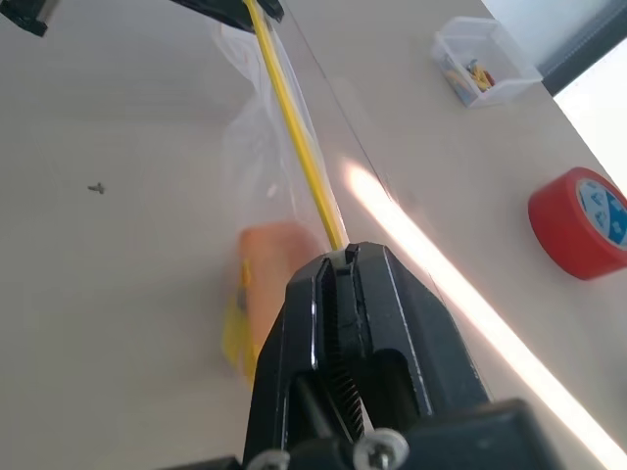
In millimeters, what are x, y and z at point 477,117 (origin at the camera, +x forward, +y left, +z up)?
(495, -219, 150)

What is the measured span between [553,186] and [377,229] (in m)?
0.235

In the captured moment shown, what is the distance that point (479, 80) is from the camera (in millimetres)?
505

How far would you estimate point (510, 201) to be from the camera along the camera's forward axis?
0.444m

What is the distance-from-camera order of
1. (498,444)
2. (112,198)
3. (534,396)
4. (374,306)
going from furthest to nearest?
(534,396) > (112,198) > (374,306) > (498,444)

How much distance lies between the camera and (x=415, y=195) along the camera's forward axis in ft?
1.206

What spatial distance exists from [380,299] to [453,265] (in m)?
0.309

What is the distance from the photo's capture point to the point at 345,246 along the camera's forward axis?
0.308ft

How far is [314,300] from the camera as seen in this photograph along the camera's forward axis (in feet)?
0.234

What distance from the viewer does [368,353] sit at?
2.40 inches

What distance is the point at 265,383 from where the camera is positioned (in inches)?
2.52

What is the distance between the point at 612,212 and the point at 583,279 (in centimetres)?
8.1

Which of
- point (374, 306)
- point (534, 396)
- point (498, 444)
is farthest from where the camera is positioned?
point (534, 396)

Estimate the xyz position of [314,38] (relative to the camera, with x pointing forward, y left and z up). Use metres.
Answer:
(0.408, -0.007, 0.209)

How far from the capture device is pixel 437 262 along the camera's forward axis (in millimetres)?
342

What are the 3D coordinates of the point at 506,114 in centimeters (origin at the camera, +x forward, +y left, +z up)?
(53.1, -27.5, 16.7)

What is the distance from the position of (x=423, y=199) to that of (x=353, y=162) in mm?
81

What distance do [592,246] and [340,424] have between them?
16.69 inches

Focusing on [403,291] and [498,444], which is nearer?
[498,444]

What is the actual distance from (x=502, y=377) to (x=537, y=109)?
0.451 meters

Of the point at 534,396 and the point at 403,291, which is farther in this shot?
the point at 534,396

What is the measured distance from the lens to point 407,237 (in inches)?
13.34
